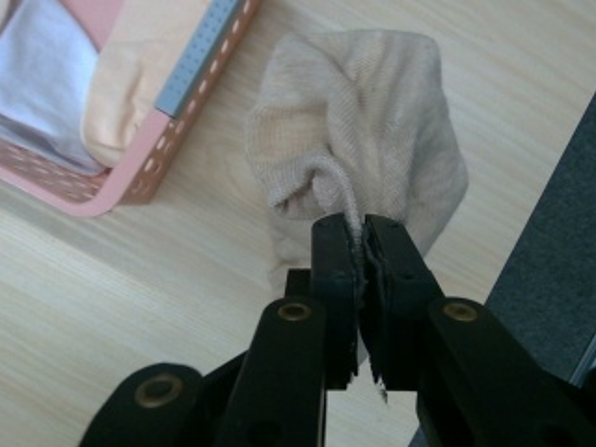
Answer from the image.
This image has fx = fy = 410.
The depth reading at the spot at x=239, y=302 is 0.29 meters.
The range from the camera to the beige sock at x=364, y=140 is 0.13 meters.
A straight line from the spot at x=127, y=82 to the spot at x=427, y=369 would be 0.26 meters long.
